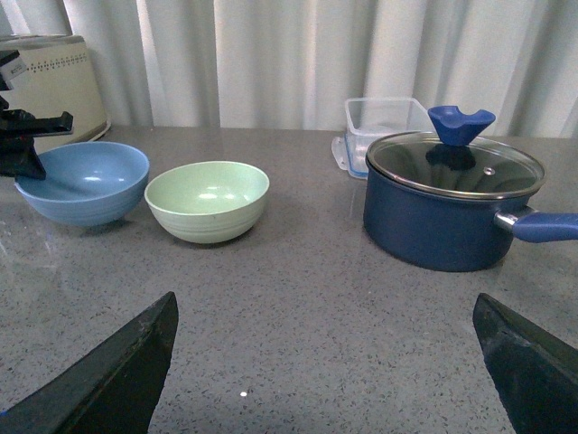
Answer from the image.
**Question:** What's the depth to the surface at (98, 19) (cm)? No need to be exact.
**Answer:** 67

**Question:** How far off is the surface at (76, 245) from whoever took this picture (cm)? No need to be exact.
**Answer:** 39

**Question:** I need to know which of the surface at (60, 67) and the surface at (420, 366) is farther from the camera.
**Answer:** surface at (60, 67)

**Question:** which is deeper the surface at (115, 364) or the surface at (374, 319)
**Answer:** surface at (374, 319)

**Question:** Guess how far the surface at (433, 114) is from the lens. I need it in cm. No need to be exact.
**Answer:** 36

